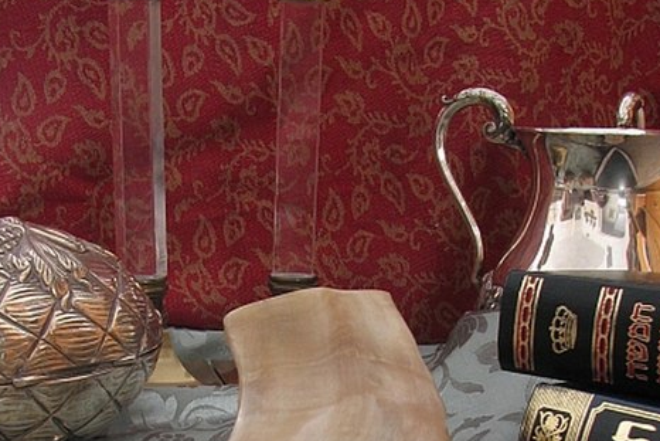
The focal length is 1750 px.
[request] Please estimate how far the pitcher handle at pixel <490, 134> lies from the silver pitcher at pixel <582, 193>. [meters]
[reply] 0.077 meters
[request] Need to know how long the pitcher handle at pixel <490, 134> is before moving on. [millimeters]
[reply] 105 millimeters
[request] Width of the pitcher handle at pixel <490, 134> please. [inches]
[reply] 1.9 inches
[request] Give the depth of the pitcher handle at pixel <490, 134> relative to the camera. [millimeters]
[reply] 960 millimeters
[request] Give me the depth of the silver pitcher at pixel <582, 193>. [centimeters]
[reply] 90.7 centimeters
